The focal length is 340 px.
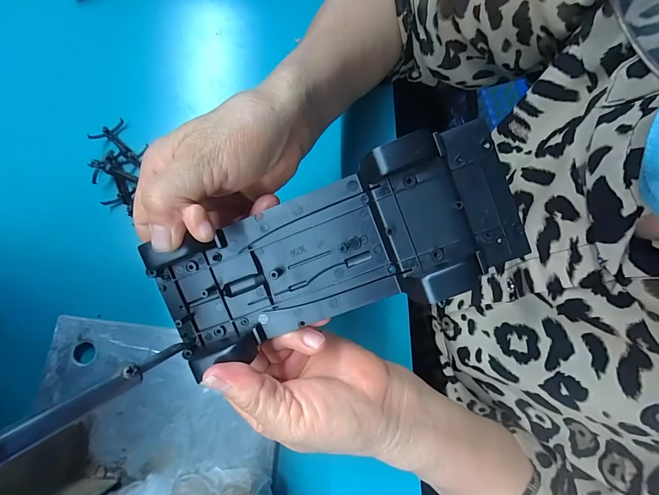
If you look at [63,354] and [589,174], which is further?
[63,354]

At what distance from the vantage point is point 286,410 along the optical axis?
18.0 centimetres

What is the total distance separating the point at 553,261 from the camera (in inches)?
8.82

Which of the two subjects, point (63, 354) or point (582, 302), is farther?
point (63, 354)

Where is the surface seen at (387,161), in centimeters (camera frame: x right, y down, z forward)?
(2.8, -4.1, 16.2)

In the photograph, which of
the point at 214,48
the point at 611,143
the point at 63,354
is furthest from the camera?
the point at 214,48

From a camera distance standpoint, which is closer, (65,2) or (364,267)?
(364,267)

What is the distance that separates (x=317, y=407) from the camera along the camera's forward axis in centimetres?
18.4

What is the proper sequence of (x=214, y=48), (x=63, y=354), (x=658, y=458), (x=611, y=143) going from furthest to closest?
(x=214, y=48)
(x=63, y=354)
(x=658, y=458)
(x=611, y=143)

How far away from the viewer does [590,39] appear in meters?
0.197

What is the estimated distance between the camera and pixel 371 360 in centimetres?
21.6

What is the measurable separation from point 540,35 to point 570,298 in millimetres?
177

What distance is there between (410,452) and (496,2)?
0.301 metres

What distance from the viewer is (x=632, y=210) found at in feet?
0.543

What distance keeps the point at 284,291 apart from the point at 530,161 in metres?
0.183

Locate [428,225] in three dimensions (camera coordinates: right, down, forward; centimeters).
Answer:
(5.1, -1.1, 17.7)

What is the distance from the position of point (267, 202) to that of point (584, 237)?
19.4 centimetres

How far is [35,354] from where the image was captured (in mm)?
293

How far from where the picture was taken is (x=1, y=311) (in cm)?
30.1

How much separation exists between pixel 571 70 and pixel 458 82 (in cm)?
11.8

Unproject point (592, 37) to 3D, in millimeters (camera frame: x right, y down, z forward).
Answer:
(151, -120, 196)

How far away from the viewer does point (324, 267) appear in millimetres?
189

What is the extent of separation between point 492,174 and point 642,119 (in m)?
0.069
